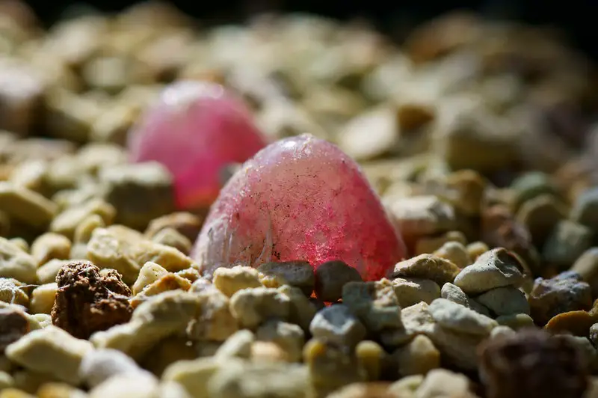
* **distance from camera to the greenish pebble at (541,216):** 84 mm
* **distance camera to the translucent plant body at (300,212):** 70 mm
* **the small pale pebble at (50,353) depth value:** 60 mm
